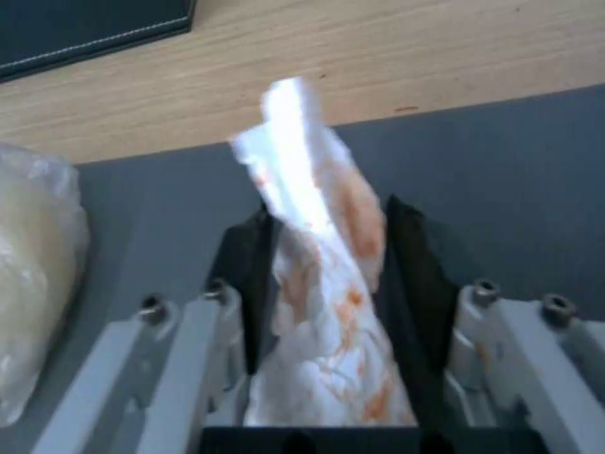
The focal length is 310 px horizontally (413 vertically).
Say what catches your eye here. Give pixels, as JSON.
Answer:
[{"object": "crumpled white tissue", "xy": [321, 251]}]

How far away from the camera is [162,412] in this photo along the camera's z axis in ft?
0.183
